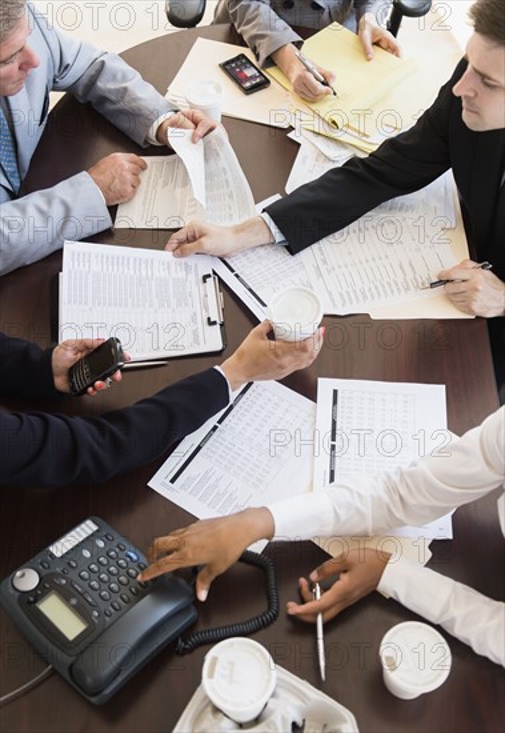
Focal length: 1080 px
the clipboard at (140, 300) longest visible dimension:
0.27 m.
length of the ballpoint pen at (320, 633):
0.14 m.
nearer of the ballpoint pen at (320, 633) and the black suit sleeve at (369, 179):
The ballpoint pen.
the clipboard at (140, 300) distance from lens:
1.77 m.
greater camera distance (the disposable coffee cup at (239, 677), the paper with data columns at (243, 455)):
The paper with data columns.
the paper with data columns at (243, 455) length estimate:
0.26 m.
